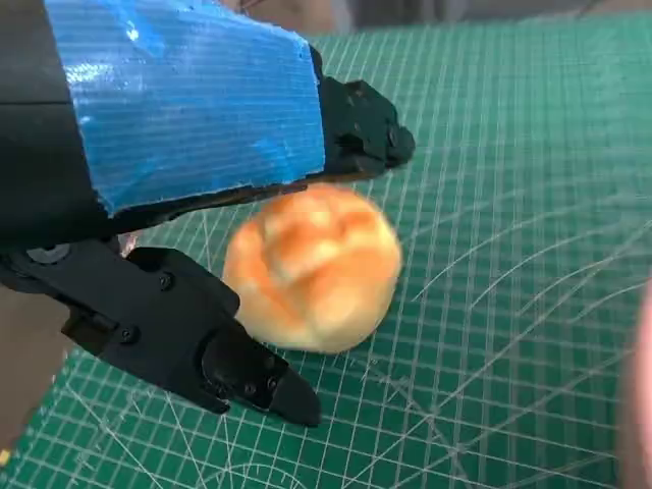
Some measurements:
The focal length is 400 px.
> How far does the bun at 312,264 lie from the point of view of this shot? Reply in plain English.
The bun at 312,264 has a depth from the camera of 14.9 cm.
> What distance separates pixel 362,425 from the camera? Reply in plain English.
Pixel 362,425 appears at a camera distance of 15.6 cm.
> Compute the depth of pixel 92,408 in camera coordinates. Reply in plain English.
The distance from the camera to pixel 92,408 is 18.5 cm.
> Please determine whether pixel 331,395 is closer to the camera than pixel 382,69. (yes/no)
yes
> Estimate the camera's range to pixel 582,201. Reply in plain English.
Seen from the camera, pixel 582,201 lies at a depth of 18.7 cm.
